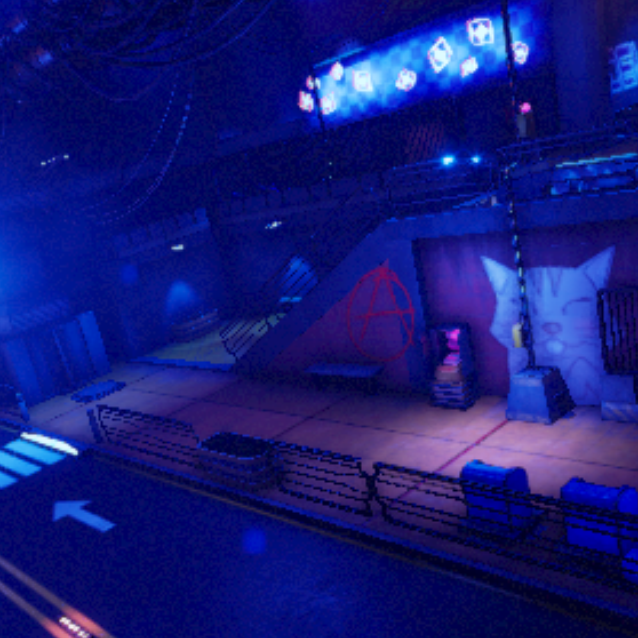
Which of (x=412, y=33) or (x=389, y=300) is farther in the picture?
(x=412, y=33)

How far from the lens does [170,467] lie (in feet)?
61.0

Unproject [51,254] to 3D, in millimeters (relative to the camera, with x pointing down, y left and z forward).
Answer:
(-2690, 11468, 29946)

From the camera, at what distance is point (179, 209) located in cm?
3497

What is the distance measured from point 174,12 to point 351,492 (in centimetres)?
1095

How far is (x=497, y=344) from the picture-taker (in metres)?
18.7

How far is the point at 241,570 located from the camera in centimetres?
1359

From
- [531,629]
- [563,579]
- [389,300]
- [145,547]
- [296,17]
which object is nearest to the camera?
[531,629]

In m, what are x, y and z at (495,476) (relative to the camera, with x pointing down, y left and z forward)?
(2.70, -2.81, 12.76)

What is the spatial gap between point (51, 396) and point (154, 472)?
1093cm

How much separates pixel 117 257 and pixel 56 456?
11076 millimetres

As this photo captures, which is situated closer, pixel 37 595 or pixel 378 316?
pixel 37 595

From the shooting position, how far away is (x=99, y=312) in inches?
1226

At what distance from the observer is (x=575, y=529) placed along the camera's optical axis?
12016 mm

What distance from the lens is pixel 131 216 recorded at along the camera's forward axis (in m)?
30.9

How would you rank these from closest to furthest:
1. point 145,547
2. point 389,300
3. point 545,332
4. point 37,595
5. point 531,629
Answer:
point 531,629, point 37,595, point 145,547, point 545,332, point 389,300

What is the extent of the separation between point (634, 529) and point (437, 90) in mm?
24597

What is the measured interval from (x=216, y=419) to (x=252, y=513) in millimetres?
6100

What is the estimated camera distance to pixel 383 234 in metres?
19.5

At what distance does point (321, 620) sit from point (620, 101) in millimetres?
24026

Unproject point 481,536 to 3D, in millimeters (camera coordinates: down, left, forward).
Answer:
(3802, -2678, 13040)

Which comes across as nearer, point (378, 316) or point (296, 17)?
point (378, 316)

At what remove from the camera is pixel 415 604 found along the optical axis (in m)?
11.8
